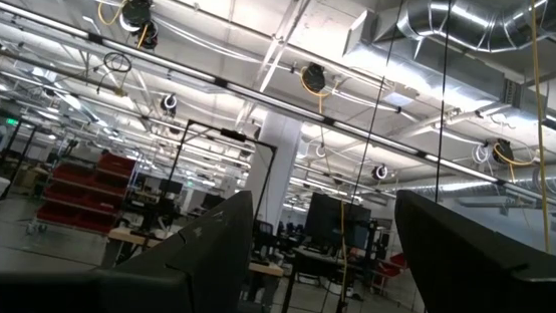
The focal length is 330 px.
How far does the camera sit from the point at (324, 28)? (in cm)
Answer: 307.1 cm.
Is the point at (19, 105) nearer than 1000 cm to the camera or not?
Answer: Yes.
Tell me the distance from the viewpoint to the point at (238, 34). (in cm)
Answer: 367.7 cm.
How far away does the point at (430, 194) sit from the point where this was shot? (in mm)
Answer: 5476 mm.
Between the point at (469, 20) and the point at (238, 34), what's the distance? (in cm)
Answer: 236.6 cm.
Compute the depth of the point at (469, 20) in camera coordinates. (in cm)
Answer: 216.2 cm.
